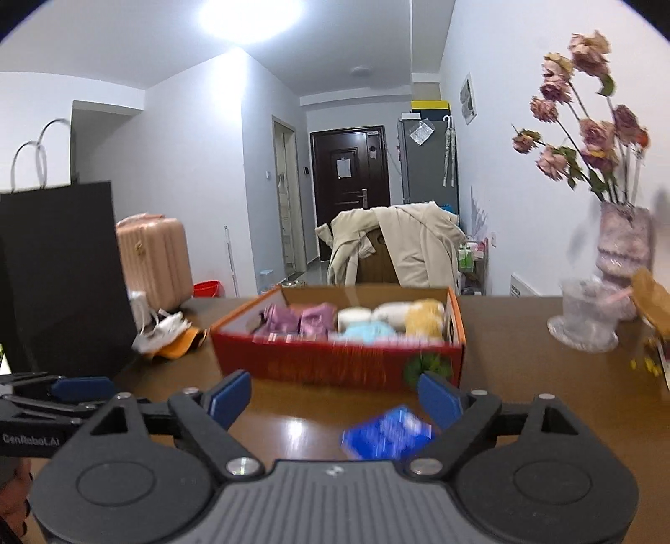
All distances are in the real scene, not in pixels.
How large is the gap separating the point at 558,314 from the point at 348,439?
0.529 m

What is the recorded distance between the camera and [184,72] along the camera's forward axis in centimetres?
239.0

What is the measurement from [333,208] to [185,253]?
431.1 centimetres

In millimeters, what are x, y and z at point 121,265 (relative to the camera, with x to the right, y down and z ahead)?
(-395, -68, 471)

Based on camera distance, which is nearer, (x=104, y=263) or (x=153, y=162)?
(x=104, y=263)

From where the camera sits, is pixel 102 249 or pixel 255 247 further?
pixel 255 247

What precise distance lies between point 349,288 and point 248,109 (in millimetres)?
2960

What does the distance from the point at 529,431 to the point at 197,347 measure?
1.806 ft

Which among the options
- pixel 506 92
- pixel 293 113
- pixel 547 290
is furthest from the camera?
pixel 293 113

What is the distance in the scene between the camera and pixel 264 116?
2998 millimetres

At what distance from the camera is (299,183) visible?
13.802ft

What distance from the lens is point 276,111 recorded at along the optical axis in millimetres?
3288

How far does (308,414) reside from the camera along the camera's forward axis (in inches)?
13.28

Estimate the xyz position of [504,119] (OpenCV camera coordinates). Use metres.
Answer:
(0.860, -0.940, 1.224)

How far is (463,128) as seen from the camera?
217.0 centimetres

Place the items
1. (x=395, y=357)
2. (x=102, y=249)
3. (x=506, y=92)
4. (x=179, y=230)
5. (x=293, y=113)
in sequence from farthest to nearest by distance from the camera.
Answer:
(x=293, y=113) > (x=506, y=92) > (x=179, y=230) > (x=102, y=249) > (x=395, y=357)

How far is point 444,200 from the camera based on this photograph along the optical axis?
2868 millimetres

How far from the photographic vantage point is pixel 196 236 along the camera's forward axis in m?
2.968

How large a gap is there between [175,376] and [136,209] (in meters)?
3.538

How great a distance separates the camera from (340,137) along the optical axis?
438.8 centimetres

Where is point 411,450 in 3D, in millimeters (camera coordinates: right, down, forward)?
(62, 125, 236)

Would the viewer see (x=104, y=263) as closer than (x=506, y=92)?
Yes

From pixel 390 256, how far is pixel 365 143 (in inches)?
152.97
